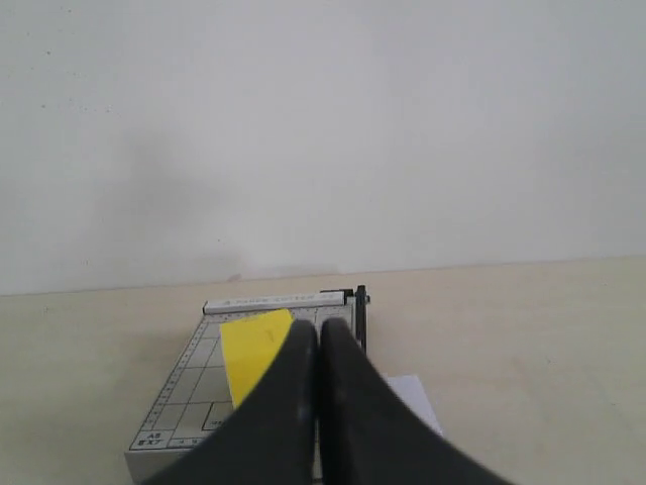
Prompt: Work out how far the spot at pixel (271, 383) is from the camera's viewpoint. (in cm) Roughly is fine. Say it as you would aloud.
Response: nine centimetres

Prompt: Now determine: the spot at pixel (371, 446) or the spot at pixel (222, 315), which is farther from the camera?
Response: the spot at pixel (222, 315)

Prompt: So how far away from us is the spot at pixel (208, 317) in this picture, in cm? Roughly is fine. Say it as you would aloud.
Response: fifty-seven centimetres

